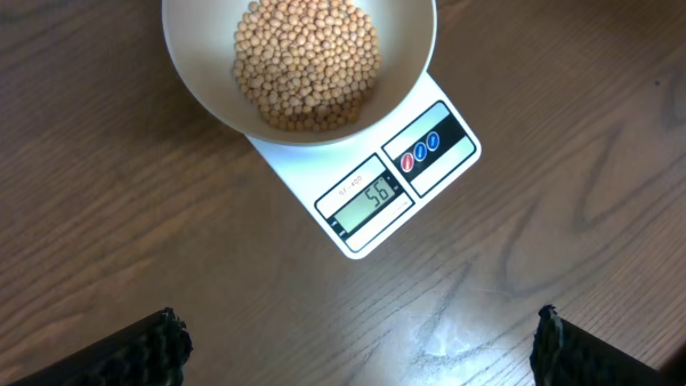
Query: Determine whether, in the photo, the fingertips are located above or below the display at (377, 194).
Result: Below.
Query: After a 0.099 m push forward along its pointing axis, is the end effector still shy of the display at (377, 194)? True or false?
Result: True.
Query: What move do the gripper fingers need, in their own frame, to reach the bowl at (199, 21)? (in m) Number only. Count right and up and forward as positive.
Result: [-0.111, 0.075, 0.207]
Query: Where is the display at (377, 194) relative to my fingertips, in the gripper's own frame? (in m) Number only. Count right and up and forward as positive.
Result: [0.012, -0.056, 0.212]
